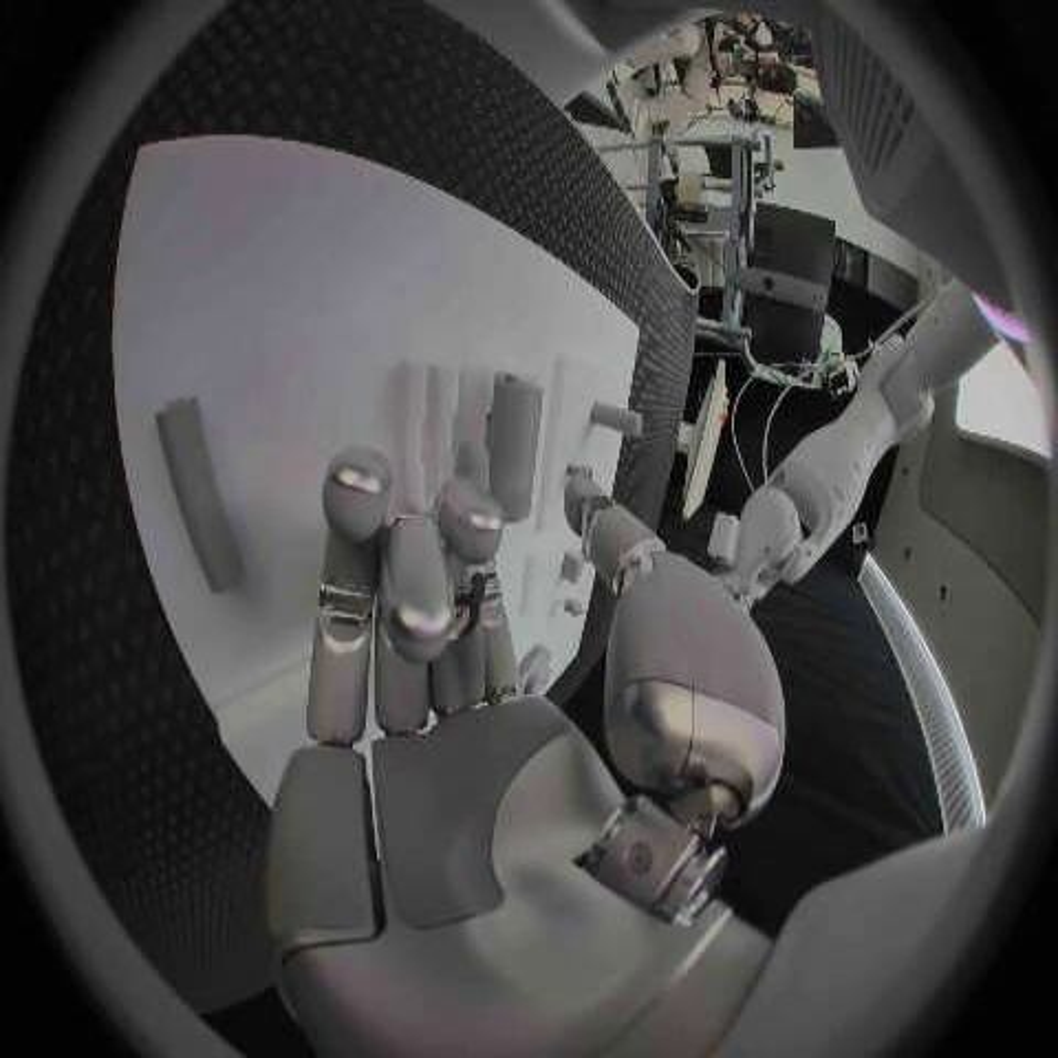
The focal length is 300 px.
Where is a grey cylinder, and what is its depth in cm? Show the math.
Location: (516, 413)
Opposite edges: (487, 445), (535, 450)
Size in pixels = √((535 − 487)² + (450 − 445)²) = 48 px
Real size ≈ 2.4 cm
Depth = focal length × real size / size in pixels = 300 × 2.4 / 48 = 15.0 cm
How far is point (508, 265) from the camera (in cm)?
13.9
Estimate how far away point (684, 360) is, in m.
0.500
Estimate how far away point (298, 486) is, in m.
0.095
